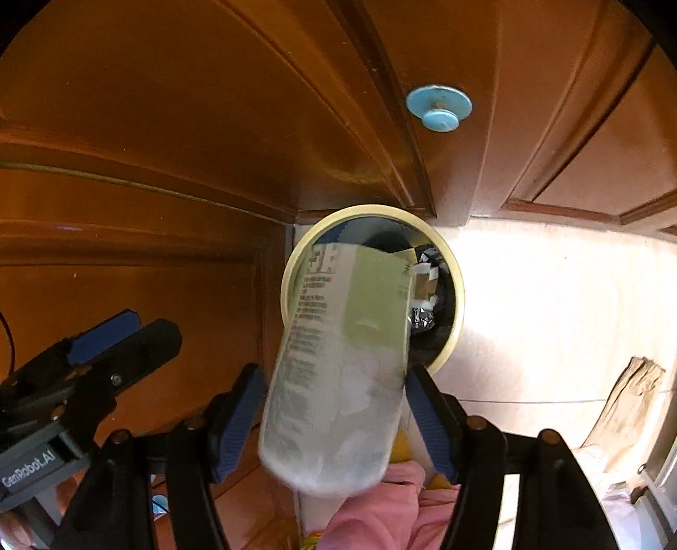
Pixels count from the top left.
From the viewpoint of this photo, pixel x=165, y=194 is 30.0cm away.
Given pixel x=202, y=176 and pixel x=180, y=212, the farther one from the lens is pixel x=180, y=212.
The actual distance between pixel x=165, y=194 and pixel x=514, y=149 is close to 39.4cm.
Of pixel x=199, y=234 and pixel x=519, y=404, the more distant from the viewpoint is pixel x=519, y=404.
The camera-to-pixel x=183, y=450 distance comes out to 6.0cm.
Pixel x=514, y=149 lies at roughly 17.8cm from the camera.
